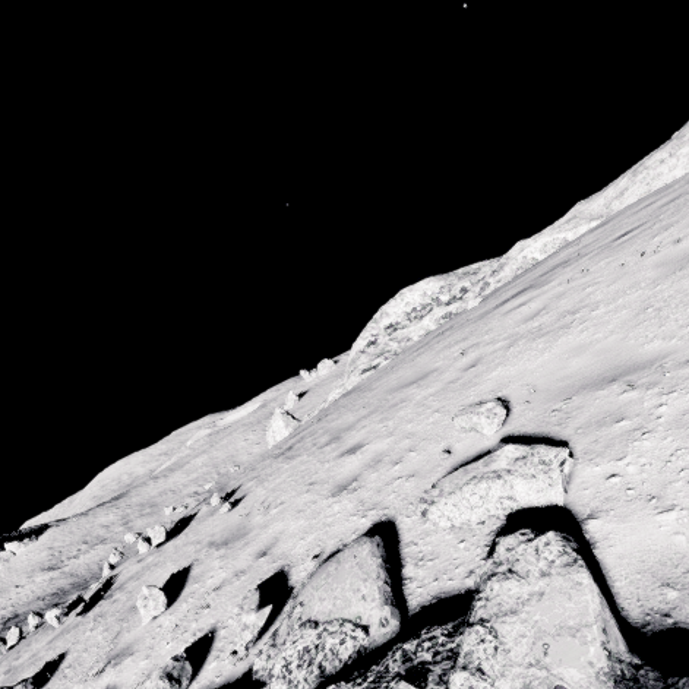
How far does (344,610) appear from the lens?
3.57m

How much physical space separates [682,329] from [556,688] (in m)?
4.04

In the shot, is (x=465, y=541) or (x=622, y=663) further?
(x=465, y=541)

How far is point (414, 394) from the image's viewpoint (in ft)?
26.1

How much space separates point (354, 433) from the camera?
7993mm

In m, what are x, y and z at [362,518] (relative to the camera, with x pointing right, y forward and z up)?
(0.21, 5.27, -2.04)

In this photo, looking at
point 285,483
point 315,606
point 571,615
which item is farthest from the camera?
point 285,483

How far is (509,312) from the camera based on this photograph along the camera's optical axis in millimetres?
8804

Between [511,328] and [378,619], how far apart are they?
569cm

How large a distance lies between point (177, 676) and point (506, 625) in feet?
11.9

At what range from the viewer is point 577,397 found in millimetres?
4784

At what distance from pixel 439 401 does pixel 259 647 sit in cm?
406

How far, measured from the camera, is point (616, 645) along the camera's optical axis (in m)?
2.18

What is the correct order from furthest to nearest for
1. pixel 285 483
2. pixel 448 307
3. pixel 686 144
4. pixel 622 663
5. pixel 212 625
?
pixel 448 307 > pixel 686 144 > pixel 285 483 > pixel 212 625 > pixel 622 663

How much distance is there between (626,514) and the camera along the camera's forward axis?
3.14 meters

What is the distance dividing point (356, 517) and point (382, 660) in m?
2.48

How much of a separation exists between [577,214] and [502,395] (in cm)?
1129

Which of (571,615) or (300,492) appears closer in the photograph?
(571,615)

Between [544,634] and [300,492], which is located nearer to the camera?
[544,634]

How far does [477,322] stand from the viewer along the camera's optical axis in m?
9.75

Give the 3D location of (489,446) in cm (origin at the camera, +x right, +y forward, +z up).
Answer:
(157, 496, -113)

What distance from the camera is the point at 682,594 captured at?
2486 millimetres

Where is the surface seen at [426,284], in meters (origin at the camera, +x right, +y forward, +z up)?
(2.91, 16.81, 2.03)
